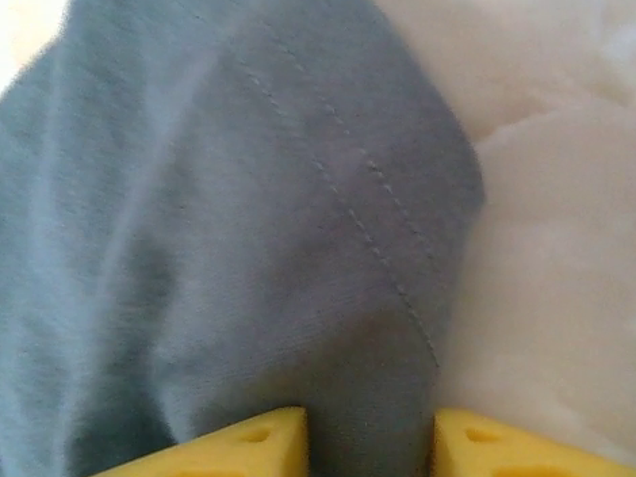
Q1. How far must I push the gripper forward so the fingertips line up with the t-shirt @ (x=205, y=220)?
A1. 1.6 cm

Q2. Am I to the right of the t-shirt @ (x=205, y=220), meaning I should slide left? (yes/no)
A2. Yes

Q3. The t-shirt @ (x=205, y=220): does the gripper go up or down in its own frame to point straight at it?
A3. Up

